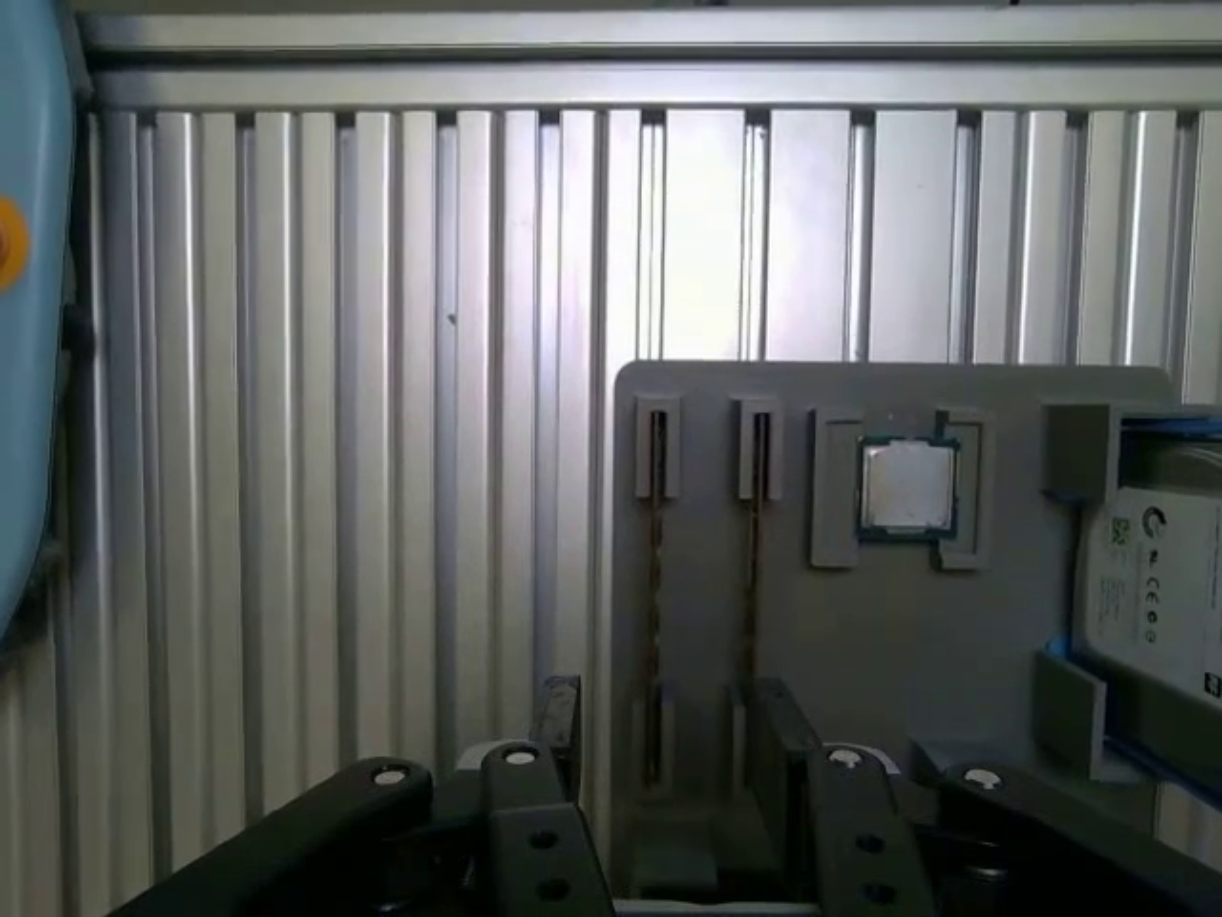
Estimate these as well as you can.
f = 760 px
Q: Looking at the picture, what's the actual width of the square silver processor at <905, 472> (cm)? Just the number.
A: 3.3
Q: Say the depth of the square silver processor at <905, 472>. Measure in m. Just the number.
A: 0.268
